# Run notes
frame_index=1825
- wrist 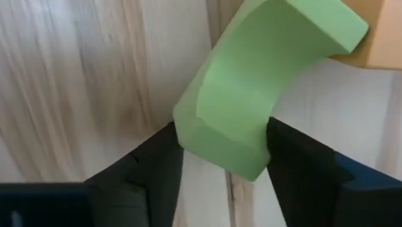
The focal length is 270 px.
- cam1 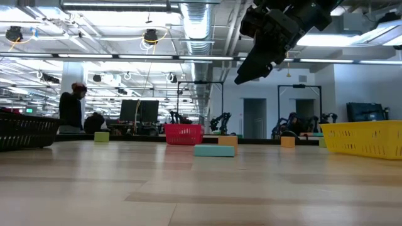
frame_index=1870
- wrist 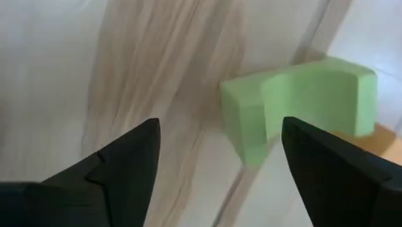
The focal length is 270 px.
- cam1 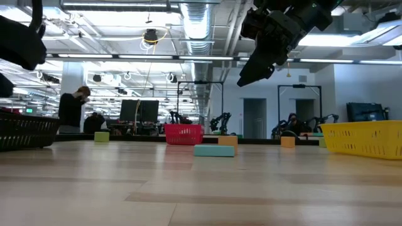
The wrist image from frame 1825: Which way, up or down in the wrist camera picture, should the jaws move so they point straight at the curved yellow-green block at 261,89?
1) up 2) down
1)
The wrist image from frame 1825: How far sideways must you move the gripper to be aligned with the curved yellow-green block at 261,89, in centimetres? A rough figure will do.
Right 1 cm.
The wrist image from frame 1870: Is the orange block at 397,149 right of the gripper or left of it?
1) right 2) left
1)
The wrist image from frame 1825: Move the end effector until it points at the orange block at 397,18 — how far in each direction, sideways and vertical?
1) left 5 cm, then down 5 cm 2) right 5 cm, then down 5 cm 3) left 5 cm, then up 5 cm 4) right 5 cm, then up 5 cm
4)
